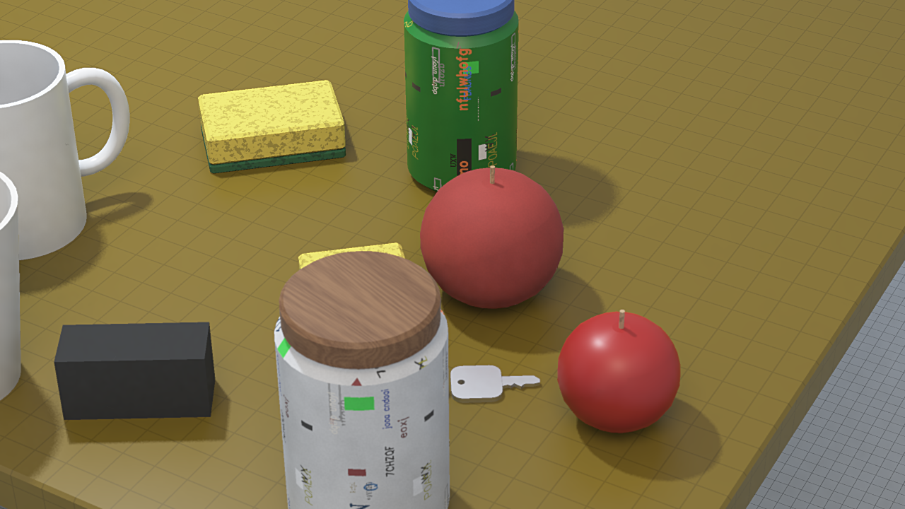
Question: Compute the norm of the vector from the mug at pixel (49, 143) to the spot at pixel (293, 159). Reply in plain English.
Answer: Straight line: 16.7 cm.

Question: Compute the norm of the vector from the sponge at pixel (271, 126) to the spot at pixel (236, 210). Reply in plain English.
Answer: Straight line: 6.2 cm.

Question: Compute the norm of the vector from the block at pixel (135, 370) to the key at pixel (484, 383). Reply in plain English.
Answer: Straight line: 18.1 cm.

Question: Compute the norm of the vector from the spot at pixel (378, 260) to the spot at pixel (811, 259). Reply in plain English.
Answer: Straight line: 32.4 cm.

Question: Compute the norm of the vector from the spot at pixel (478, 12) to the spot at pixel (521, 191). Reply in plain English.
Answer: Straight line: 11.8 cm.

